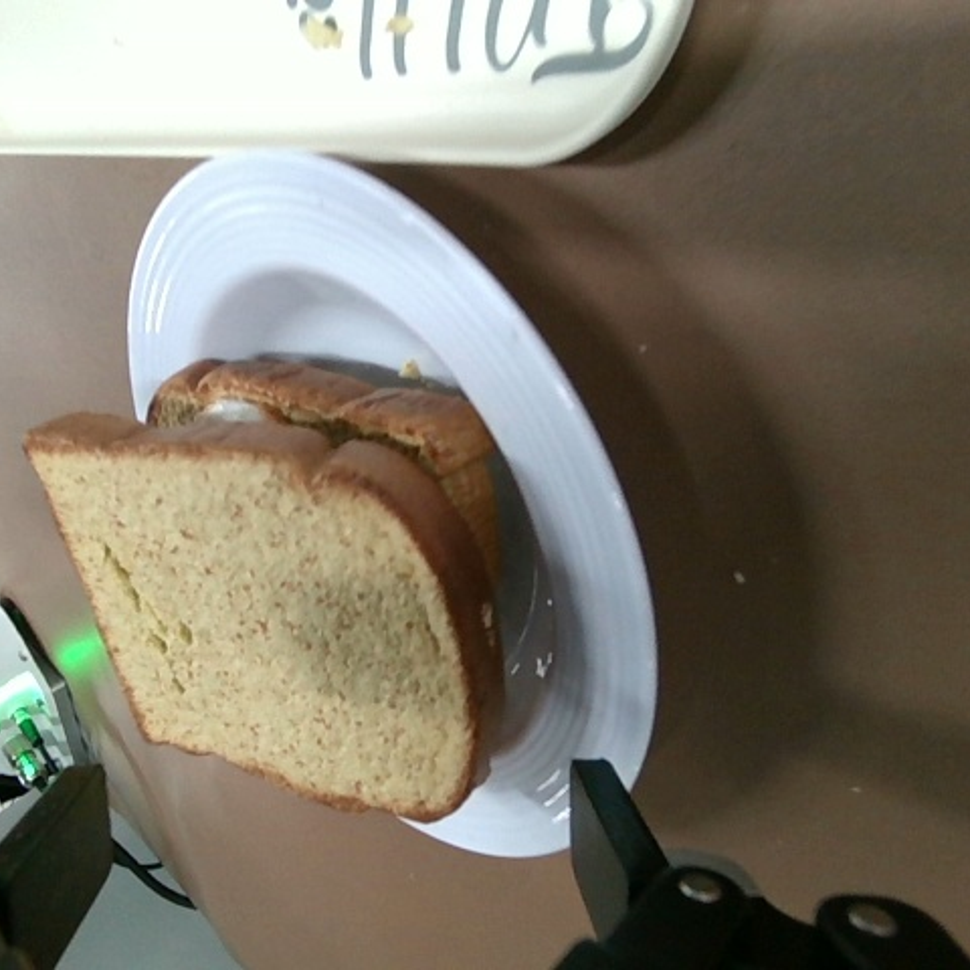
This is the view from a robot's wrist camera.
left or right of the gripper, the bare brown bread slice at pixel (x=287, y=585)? left
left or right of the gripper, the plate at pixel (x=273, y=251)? left
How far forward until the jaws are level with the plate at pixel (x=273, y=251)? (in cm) 6.0
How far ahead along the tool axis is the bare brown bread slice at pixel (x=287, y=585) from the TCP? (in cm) 3.2
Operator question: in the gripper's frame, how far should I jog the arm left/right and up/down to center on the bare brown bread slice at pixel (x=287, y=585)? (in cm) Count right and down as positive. -1.4, -3.3
